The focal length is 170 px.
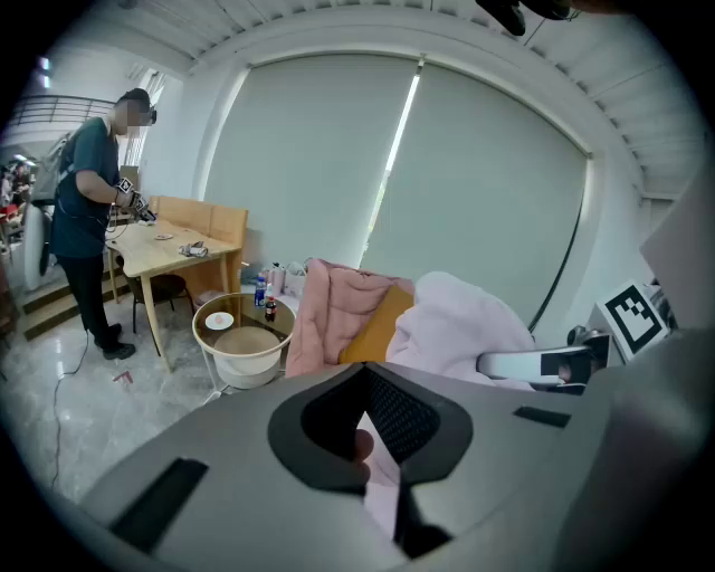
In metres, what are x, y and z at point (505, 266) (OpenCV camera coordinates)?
(1.167, -0.127, 1.102)

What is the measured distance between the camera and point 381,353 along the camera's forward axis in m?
0.730

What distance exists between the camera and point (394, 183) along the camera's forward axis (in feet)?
3.460

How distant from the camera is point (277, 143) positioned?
1.063m

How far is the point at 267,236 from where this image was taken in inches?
51.66

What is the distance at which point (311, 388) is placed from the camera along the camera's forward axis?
0.240 ft

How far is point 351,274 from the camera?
3.046 feet

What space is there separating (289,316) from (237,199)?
3.870ft

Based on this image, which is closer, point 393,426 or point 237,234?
point 393,426

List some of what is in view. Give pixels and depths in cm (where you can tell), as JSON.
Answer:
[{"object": "seat", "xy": [335, 308], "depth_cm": 90.5}, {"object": "cloth", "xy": [385, 475]}, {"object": "person", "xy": [96, 213]}]

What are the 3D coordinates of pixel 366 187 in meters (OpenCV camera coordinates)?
(0.052, -0.688, 1.121)

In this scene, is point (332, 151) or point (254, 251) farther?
point (254, 251)

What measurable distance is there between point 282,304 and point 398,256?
0.902 meters

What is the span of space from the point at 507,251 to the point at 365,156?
1305 mm

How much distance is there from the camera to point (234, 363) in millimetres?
773

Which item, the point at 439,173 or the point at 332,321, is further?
the point at 439,173

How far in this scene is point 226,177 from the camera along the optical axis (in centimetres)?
116.7

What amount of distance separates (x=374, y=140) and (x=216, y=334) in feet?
5.185
